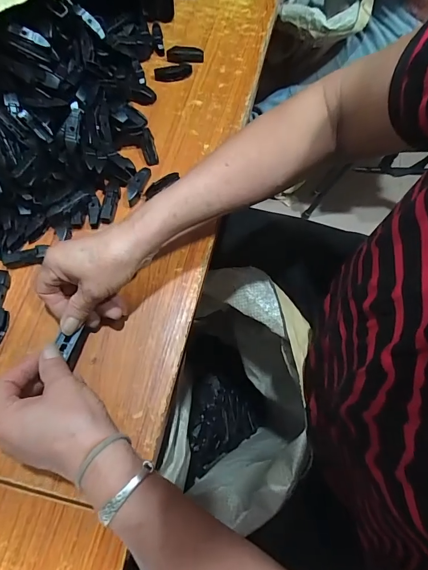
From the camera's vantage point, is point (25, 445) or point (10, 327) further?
point (10, 327)

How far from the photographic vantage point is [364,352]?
0.957ft

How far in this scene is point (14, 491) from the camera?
322 millimetres

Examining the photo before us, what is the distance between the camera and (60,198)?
393 millimetres

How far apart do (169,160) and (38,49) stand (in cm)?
19.2

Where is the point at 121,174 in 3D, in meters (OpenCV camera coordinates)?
(-0.112, -0.134, 0.430)

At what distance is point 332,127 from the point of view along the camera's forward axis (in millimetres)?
320

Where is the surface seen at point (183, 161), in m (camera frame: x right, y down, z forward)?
(-0.040, -0.161, 0.462)

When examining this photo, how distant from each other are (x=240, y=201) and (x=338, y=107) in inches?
4.54

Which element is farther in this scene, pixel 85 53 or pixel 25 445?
pixel 85 53

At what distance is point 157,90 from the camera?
49.5 centimetres

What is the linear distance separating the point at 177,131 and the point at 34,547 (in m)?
0.480

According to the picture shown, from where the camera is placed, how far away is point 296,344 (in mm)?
462

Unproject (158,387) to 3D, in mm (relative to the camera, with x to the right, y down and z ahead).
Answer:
(-56, 104, 361)

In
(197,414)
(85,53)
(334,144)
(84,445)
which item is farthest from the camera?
(197,414)

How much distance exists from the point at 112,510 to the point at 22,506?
134 mm

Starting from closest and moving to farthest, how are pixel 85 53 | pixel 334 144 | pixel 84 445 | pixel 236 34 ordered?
pixel 84 445
pixel 334 144
pixel 85 53
pixel 236 34

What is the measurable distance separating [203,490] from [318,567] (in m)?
0.164

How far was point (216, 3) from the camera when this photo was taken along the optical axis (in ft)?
1.859

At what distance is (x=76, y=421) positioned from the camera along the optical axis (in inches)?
10.50

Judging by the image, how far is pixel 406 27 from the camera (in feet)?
2.177

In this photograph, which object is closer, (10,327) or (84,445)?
(84,445)

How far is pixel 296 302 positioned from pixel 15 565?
16.02 inches
